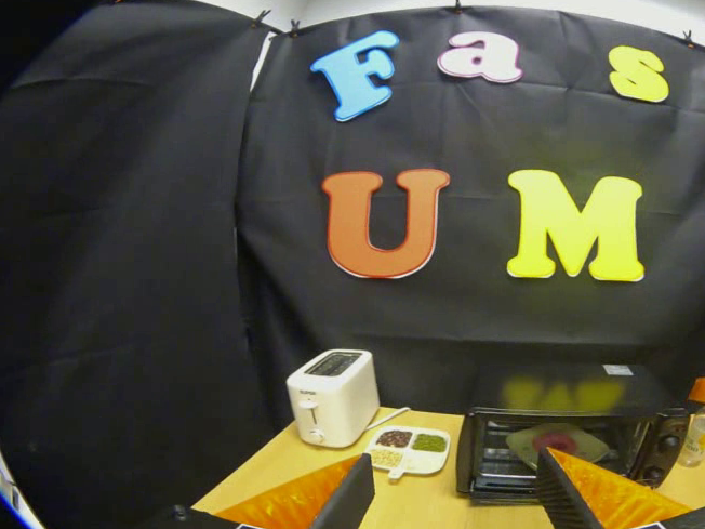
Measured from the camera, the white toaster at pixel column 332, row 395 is 55.8 centimetres away.
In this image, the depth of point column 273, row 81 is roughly 87.8 centimetres.
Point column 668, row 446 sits 24.1 centimetres from the camera.
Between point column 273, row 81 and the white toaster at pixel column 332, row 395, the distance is 94.8 centimetres.
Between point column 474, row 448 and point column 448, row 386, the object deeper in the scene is point column 448, row 386.
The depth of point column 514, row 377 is 46.6 centimetres.
